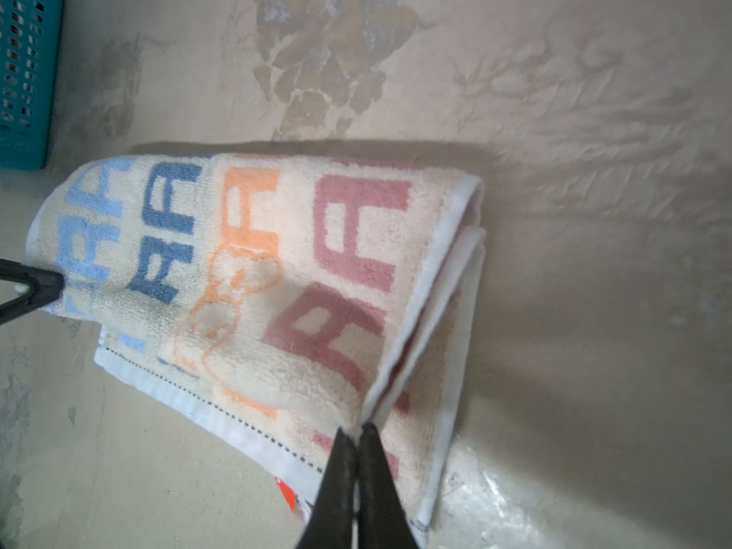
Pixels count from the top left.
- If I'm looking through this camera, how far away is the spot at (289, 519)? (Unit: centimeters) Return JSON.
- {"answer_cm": 15.8}
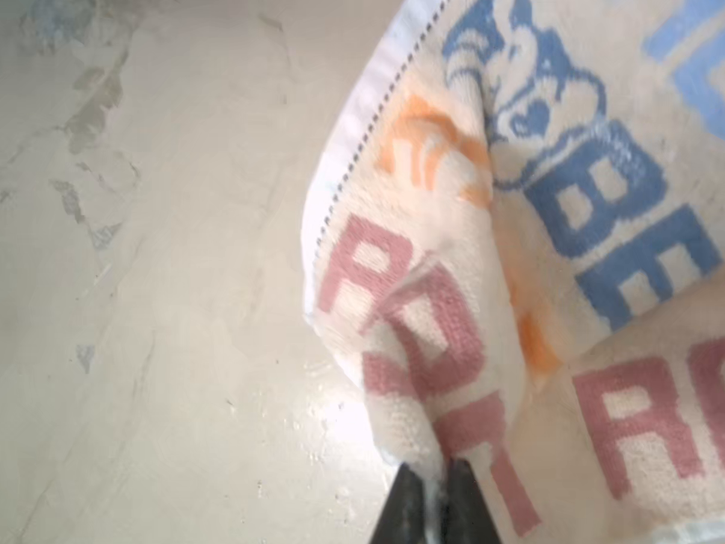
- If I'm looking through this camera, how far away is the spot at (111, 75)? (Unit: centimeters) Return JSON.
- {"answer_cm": 28.4}
